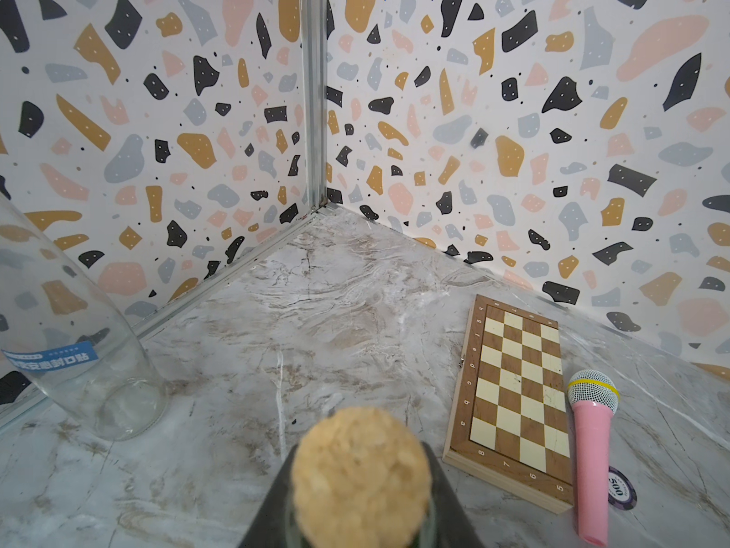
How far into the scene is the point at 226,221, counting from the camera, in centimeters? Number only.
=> 54.4
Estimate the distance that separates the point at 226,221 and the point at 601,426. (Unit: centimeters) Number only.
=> 60.3
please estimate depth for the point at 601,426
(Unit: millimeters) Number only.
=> 337
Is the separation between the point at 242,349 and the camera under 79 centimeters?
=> Yep.
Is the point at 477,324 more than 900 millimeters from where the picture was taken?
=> Nope.
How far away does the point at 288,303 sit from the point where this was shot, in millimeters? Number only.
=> 466
